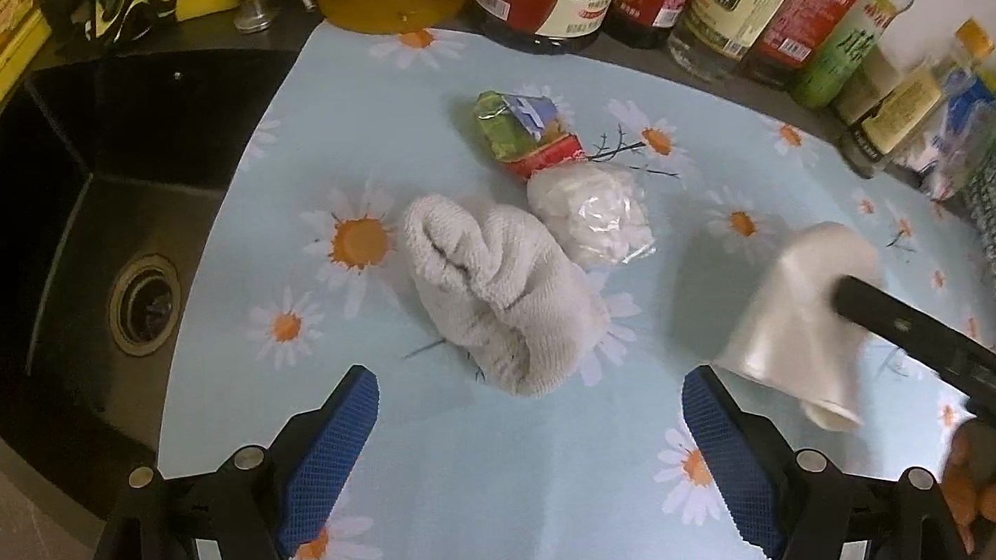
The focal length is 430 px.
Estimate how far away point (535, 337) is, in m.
0.146
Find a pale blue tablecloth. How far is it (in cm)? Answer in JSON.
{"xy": [504, 524], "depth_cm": 15.3}
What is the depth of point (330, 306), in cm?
17.4
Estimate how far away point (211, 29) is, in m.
0.225
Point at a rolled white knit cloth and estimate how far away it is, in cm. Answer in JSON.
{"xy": [497, 301], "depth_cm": 14.4}
